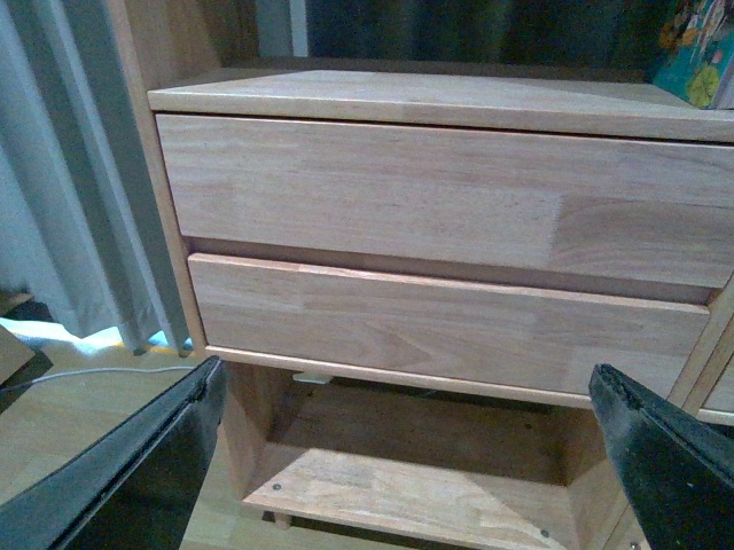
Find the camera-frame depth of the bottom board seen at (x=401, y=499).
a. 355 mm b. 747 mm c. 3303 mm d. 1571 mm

b

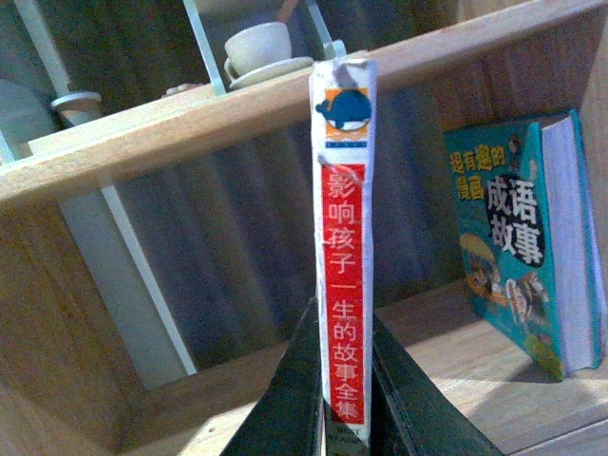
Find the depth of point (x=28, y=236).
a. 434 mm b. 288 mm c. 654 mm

a

